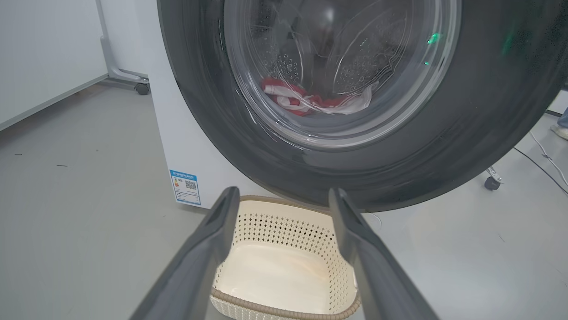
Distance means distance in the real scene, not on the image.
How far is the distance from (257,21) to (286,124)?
7.05 inches

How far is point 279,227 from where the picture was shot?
546 millimetres

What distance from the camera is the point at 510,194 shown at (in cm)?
96.1

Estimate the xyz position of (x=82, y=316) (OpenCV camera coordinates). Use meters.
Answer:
(-0.378, 0.291, 0.391)

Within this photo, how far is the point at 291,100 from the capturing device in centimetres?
46.3

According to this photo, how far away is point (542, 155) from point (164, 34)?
2205 millimetres

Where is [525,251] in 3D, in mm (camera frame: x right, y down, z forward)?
(819, 307, 692)

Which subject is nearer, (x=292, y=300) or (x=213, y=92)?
(x=213, y=92)

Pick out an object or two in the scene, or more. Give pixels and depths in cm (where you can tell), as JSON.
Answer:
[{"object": "clothes", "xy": [311, 101], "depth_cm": 47.7}, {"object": "washing machine door", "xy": [455, 147]}]

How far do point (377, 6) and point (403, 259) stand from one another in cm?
60.3

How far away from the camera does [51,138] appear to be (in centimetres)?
77.9

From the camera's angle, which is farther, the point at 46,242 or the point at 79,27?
the point at 79,27

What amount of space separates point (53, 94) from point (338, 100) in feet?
3.481

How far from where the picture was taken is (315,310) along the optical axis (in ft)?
1.503

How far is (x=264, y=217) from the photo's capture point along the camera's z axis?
53.1 centimetres

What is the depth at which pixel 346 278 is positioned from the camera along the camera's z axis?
0.423 m

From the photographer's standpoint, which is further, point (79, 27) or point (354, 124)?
point (79, 27)

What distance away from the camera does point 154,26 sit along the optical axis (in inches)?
14.57
